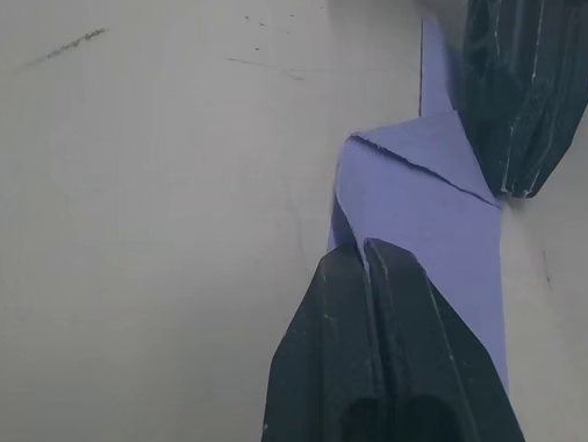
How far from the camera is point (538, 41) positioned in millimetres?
109

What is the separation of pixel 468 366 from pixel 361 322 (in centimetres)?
1.6

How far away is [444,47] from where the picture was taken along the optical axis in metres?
0.142

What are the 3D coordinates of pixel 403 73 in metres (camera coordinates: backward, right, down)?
(-0.136, 0.034, -0.045)

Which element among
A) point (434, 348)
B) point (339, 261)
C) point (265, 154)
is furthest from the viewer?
point (265, 154)

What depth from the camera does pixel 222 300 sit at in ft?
0.315

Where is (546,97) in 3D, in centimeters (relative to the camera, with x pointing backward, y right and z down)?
(-11.0, 6.4, -3.2)

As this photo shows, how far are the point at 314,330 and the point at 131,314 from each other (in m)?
0.041

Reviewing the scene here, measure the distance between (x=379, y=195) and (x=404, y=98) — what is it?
39mm

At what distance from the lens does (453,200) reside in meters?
0.115

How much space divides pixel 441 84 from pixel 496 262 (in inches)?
2.16

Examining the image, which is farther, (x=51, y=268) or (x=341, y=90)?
(x=341, y=90)

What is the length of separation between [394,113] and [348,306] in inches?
3.01

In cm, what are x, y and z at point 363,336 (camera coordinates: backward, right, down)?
(-6.7, 1.0, 1.7)

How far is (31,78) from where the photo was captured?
108mm

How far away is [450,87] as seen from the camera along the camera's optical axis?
0.131 metres

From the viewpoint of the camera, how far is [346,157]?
0.116 m

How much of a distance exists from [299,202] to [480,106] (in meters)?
0.058

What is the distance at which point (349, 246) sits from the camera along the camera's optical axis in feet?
0.297

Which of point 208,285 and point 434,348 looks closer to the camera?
point 434,348

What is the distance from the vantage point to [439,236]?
0.112 meters

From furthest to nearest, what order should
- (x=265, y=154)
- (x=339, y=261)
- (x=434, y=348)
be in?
(x=265, y=154) > (x=339, y=261) > (x=434, y=348)

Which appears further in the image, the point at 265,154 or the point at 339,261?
the point at 265,154
